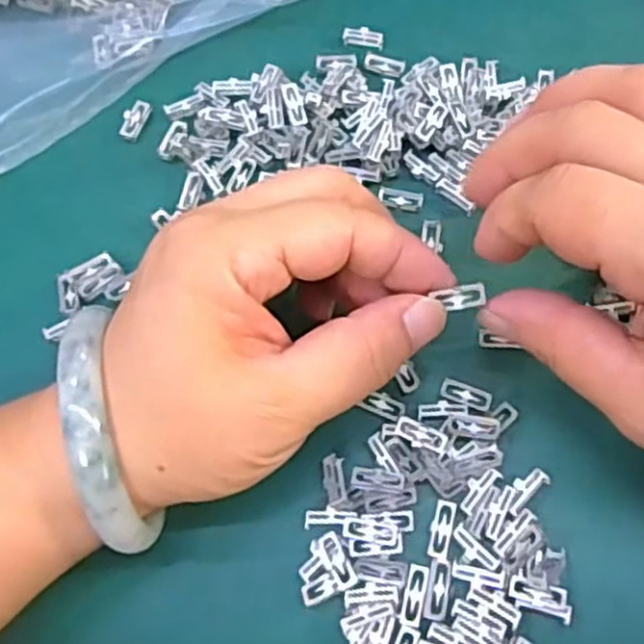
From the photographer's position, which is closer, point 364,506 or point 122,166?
point 364,506

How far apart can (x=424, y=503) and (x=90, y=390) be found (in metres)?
0.108

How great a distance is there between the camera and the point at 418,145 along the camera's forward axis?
0.274 meters

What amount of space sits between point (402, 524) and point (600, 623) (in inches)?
2.53

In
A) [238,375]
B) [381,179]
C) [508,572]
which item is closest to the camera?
[238,375]

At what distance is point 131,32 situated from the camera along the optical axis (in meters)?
0.313

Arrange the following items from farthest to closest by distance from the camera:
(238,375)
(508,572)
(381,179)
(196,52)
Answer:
(196,52), (381,179), (508,572), (238,375)

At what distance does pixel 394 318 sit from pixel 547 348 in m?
0.043

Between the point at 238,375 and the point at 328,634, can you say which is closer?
the point at 238,375

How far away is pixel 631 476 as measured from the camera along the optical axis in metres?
0.235

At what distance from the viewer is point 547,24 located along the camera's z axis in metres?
0.290

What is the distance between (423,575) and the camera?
0.235 metres

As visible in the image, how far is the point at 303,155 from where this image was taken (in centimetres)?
28.3

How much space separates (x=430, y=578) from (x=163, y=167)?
0.177m

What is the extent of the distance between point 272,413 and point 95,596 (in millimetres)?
92

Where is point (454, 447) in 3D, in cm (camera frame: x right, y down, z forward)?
(4.3, 3.9, 24.2)

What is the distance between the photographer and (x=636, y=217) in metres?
0.163

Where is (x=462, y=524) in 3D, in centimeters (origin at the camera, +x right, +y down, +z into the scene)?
(4.4, 6.1, 23.7)

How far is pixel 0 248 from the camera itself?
0.963ft

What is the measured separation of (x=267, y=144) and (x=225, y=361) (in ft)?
0.390

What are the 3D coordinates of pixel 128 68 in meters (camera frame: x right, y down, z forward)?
(-0.080, -0.106, 0.309)

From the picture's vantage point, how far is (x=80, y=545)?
21.8 centimetres

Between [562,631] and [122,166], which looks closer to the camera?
[562,631]
